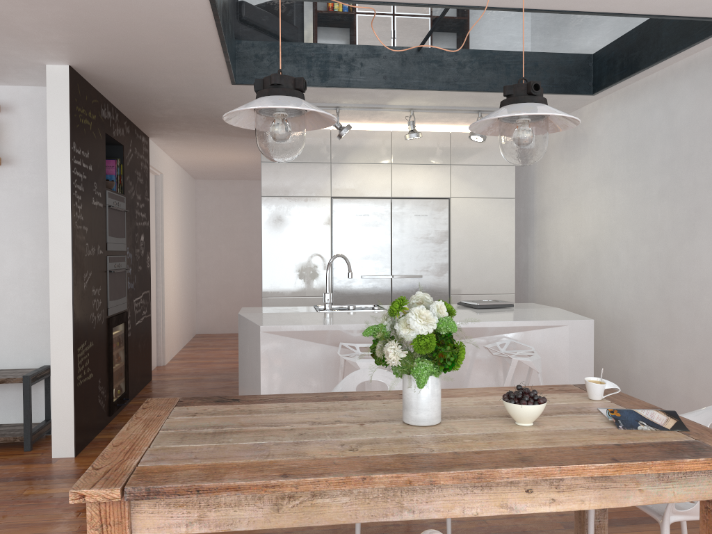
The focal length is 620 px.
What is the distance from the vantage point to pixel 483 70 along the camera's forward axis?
4.56 meters

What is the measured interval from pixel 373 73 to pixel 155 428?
320cm

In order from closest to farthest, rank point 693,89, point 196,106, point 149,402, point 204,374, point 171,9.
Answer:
point 149,402 → point 171,9 → point 693,89 → point 196,106 → point 204,374

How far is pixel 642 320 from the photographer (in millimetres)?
4292

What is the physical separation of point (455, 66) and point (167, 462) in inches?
145

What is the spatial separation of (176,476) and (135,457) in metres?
0.22

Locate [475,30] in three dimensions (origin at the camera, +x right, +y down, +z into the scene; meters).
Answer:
(0.81, -1.60, 4.16)

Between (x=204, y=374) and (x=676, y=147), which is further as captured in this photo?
(x=204, y=374)

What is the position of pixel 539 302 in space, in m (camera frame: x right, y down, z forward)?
(1.78, 0.34, 5.95)

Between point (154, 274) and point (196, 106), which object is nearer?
point (196, 106)

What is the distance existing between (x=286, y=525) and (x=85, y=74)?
11.7 feet

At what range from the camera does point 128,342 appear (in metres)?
5.42

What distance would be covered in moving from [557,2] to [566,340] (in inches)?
80.4

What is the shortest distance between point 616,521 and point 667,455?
1.48 meters

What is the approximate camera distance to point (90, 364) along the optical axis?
4.29 meters

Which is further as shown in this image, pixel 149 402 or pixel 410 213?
pixel 410 213

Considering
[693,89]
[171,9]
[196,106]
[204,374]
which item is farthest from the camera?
[204,374]

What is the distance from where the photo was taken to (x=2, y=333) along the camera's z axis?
441cm

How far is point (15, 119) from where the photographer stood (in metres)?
4.39

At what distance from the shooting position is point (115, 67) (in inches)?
156

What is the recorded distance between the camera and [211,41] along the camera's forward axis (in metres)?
3.48

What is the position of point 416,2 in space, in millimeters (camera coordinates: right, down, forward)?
(288, -1267, 2952)

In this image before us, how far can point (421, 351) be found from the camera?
2.00m
